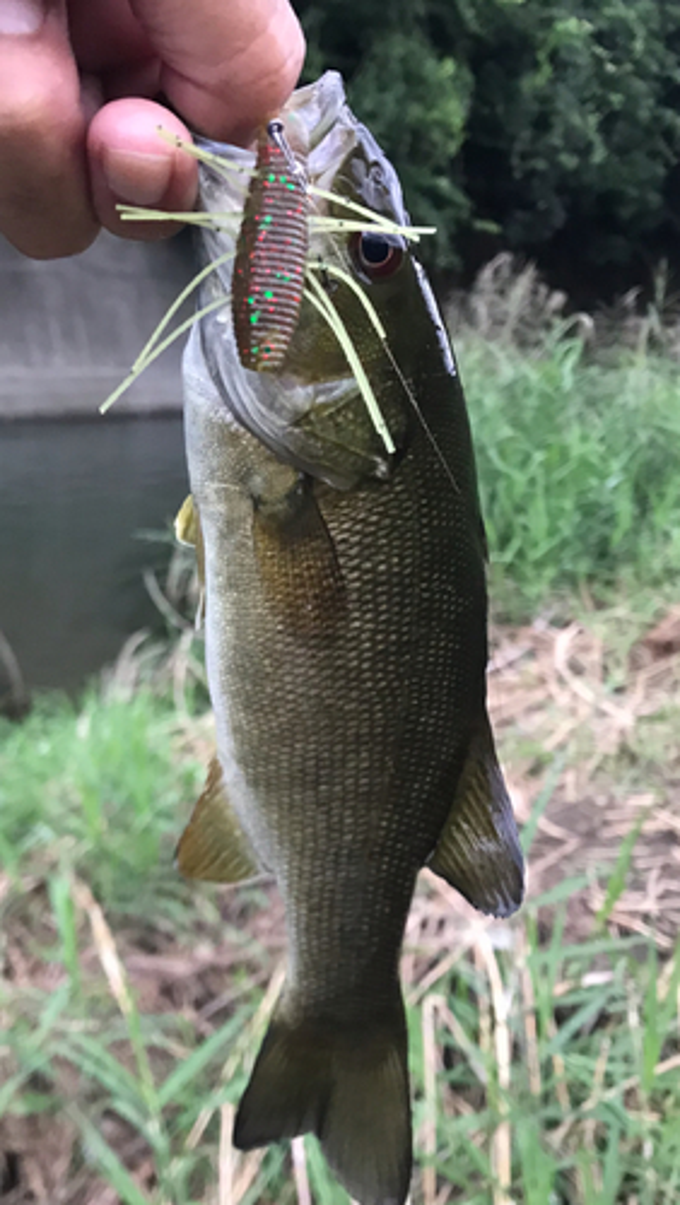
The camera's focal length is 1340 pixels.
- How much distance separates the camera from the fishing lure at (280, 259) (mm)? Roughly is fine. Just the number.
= 221
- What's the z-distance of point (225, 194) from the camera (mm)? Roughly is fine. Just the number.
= 246
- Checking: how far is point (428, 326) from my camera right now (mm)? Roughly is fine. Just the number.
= 255
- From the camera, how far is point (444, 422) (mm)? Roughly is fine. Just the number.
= 258
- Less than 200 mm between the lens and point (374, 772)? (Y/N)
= N
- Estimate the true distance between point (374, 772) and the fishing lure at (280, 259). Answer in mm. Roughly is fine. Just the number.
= 109
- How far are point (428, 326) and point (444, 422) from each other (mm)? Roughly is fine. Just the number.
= 19
